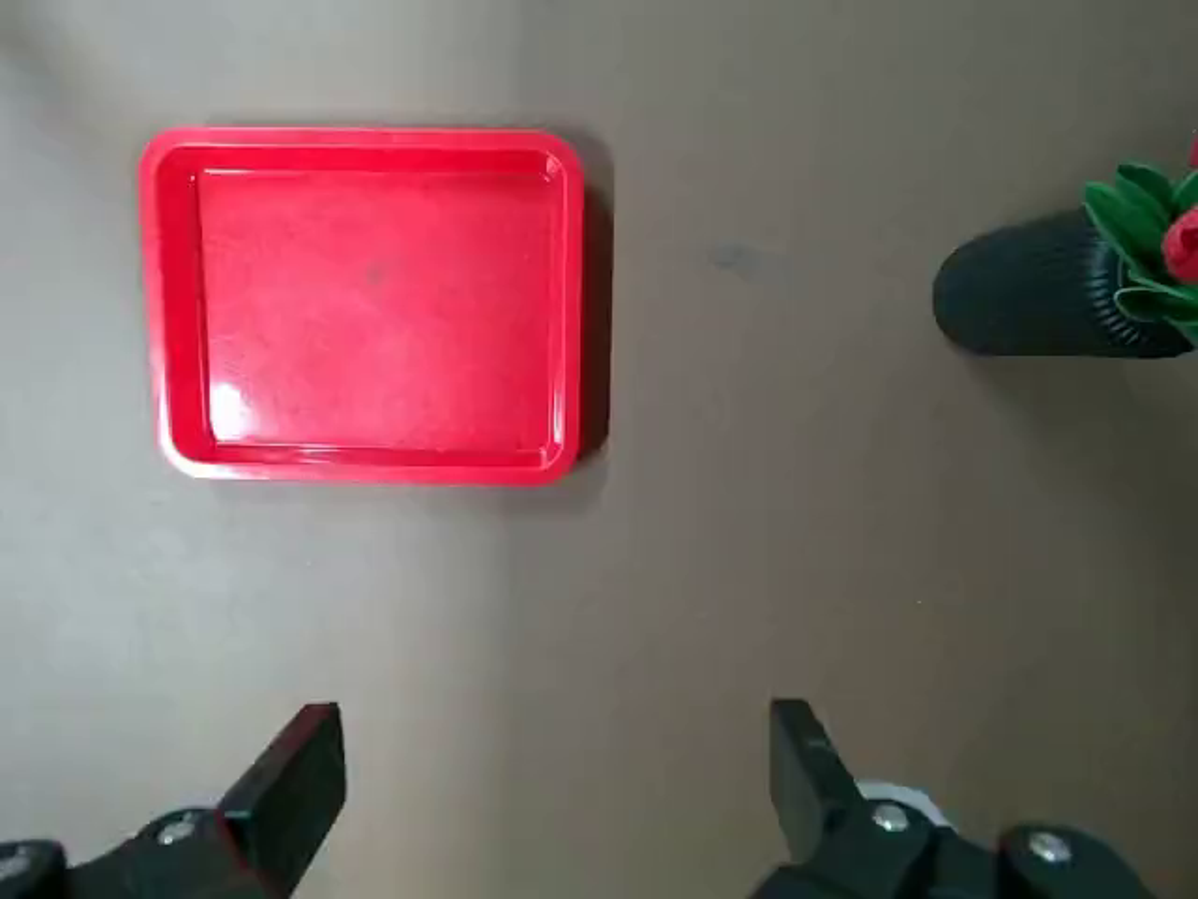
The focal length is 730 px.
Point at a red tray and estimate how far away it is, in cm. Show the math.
Position in the image: (364, 291)
Edge pixels: (148, 301), (579, 308)
Size in the image = √((579 − 148)² + (308 − 301)²) = 431 px
Physical size ≈ 32.8 cm
Distance = focal length × physical size ÷ size in the image = 730 × 32.8 ÷ 431 = 55.6 cm
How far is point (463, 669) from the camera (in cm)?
62.0
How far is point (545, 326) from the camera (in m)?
0.575
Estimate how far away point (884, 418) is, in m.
0.585
